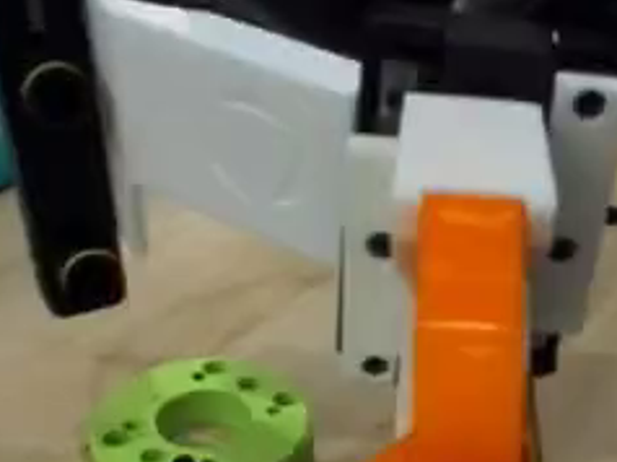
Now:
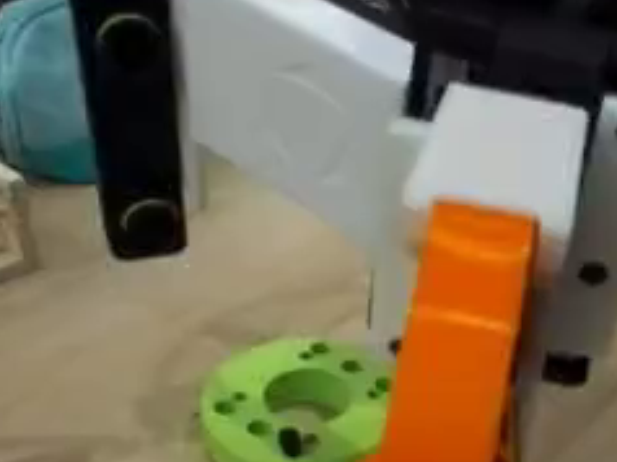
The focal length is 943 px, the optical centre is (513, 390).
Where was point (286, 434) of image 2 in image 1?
[181, 461]
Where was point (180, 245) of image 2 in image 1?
moved
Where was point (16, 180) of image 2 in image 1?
out of view
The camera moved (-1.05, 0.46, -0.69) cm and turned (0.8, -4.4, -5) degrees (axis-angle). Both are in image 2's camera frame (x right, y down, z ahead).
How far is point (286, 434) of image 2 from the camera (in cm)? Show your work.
Same point in image 1: (181, 461)
Lens distortion: small
Without the rotation = (181, 461) rotated by (-0.8, 4.4, 5) degrees = (255, 447)
Disparity in x = 255 - 286 = -31 px
Pixels from centre = 255 - 513 = -258 px
Depth = (focal length * move right - pixels from centre * move ahead) / disparity = (943 * (-1.05) - (-258) * (-0.69)) / (-31) = (-990.15 - 178.02) / (-31) = -1168.17 / (-31) = 37.7 cm
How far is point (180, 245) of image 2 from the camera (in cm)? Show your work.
Same point in image 1: it moved, so can't triangulate
Depth by eye ≈ 33.9 cm
